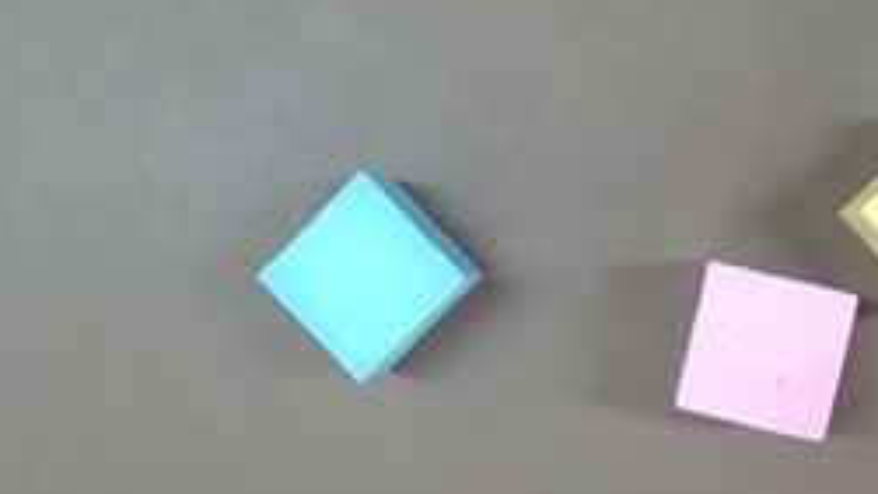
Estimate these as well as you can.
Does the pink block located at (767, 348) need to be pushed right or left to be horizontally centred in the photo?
left
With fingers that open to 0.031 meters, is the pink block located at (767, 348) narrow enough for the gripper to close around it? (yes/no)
no
